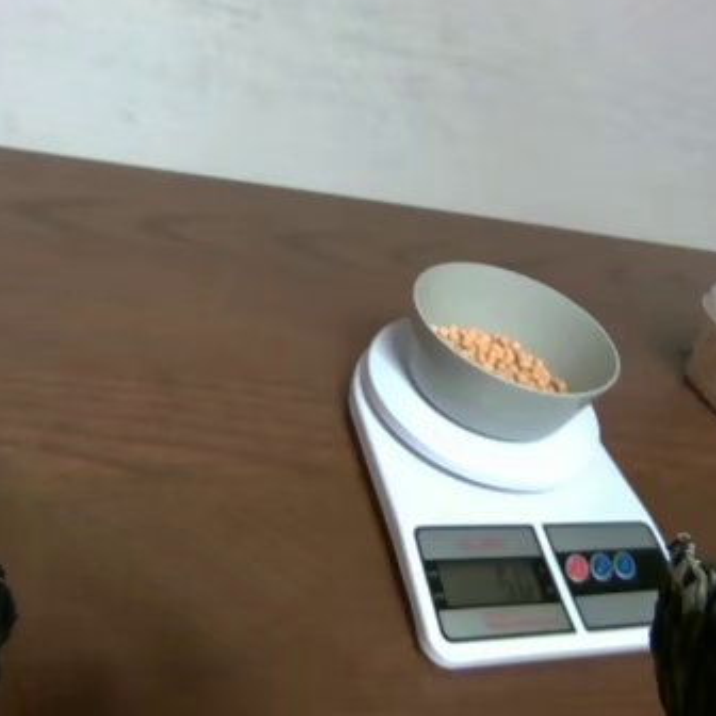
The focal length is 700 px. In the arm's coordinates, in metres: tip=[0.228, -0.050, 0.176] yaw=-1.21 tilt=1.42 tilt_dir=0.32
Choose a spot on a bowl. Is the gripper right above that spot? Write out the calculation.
Bowl: pixel (486, 297)
Going straight down, the gripper lands: below the image
Offset right in the image ≈ 0.123 m
Offset up in the image ≈ 0.309 m
Image right, in the arm's axes = (cos(yaw), sin(yaw)) = (cos(-1.21), sin(-1.21)) = (0.353, -0.936)
Image up, in the arm's axes = (-sin(yaw), cos(yaw)) = (0.936, 0.353)
Move = offset right × image right + offset up × image up = 0.123 × (0.353, -0.936) + 0.309 × (0.936, 0.353) = (0.333, -0.006) m
Target = tip + move = (0.228, -0.050) + (0.333, -0.006) = (0.561, -0.056) m
Length of the move = √(0.333² + (-0.006)²) = 0.333 m
Lined up (within 0.02 m)? 0.333 ≥ 0.02, so no
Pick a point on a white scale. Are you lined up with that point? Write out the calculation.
White scale: pixel (525, 533)
Going straight down, the gripper lands: below the image
Offset right in the image ≈ 0.138 m
Offset up in the image ≈ 0.169 m
Image right, in the arm's axes = (cos(yaw), sin(yaw)) = (cos(-1.21), sin(-1.21)) = (0.353, -0.936)
Image up, in the arm's axes = (-sin(yaw), cos(yaw)) = (0.936, 0.353)
Move = offset right × image right + offset up × image up = 0.138 × (0.353, -0.936) + 0.169 × (0.936, 0.353) = (0.207, -0.070) m
Target = tip + move = (0.228, -0.050) + (0.207, -0.070) = (0.435, -0.120) m
Length of the move = √(0.207² + (-0.070)²) = 0.219 m
Lined up (within 0.02 m)? 0.219 ≥ 0.02, so no
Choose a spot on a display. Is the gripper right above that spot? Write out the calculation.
Display: pixel (482, 582)
Going straight down, the gripper lands: below the image
Offset right in the image ≈ 0.111 m
Offset up in the image ≈ 0.139 m
Image right, in the arm's axes = (cos(yaw), sin(yaw)) = (cos(-1.21), sin(-1.21)) = (0.353, -0.936)
Image up, in the arm's axes = (-sin(yaw), cos(yaw)) = (0.936, 0.353)
Move = offset right × image right + offset up × image up = 0.111 × (0.353, -0.936) + 0.139 × (0.936, 0.353) = (0.169, -0.055) m
Target = tip + move = (0.228, -0.050) + (0.169, -0.055) = (0.397, -0.105) m
Length of the move = √(0.169² + (-0.055)²) = 0.178 m
Lined up (within 0.02 m)? 0.178 ≥ 0.02, so no
